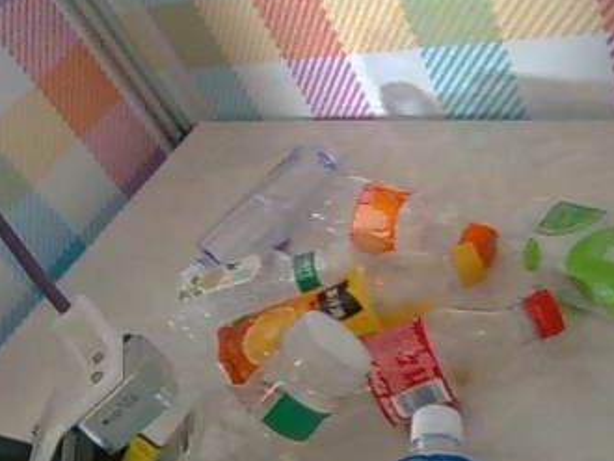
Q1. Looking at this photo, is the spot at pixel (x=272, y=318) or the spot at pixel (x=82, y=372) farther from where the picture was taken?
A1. the spot at pixel (x=272, y=318)

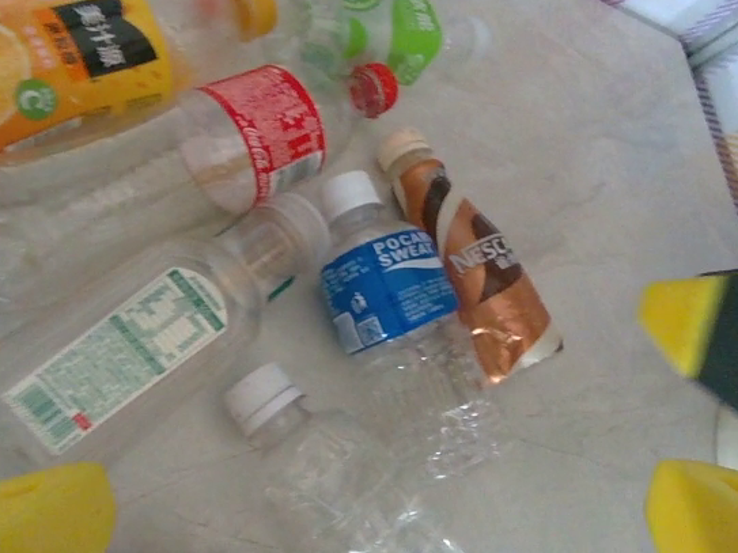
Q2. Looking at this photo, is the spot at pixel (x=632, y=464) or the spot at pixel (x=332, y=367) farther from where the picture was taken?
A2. the spot at pixel (x=632, y=464)

